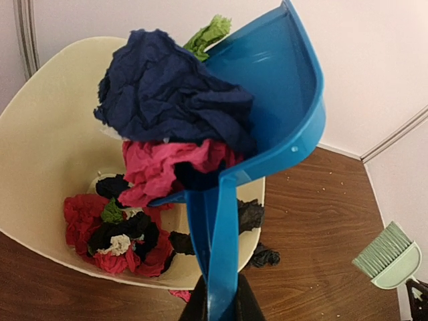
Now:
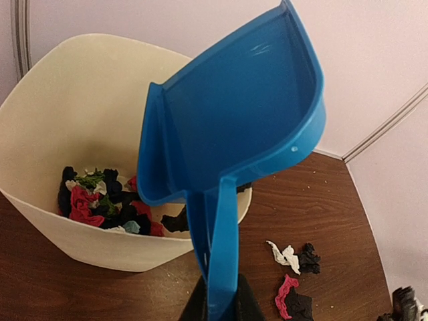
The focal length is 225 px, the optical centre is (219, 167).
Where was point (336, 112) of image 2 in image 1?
[355, 110]
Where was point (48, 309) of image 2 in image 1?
[50, 307]
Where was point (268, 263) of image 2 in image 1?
[274, 270]
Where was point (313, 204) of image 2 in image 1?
[327, 208]
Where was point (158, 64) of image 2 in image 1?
hidden
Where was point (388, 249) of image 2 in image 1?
hidden
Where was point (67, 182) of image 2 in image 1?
moved
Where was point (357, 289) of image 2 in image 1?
[366, 297]
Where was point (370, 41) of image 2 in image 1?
[394, 37]
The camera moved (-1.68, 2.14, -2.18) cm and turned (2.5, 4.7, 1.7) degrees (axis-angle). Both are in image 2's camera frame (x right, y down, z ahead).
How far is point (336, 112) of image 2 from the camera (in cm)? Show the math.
In image 1: (355, 110)
Lens distortion: too large to triangulate
Depth: about 67.0 cm
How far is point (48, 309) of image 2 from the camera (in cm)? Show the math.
In image 1: (50, 307)
Lens distortion: too large to triangulate
Depth: about 22.4 cm
